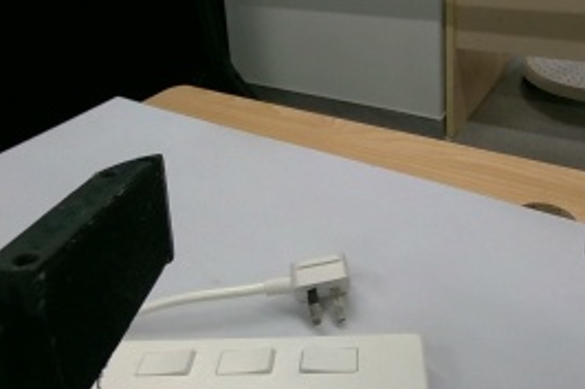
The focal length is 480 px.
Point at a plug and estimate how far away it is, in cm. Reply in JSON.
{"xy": [319, 273], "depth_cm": 28.9}
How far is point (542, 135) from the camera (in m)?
1.646
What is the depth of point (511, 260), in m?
0.326
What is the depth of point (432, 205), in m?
0.385
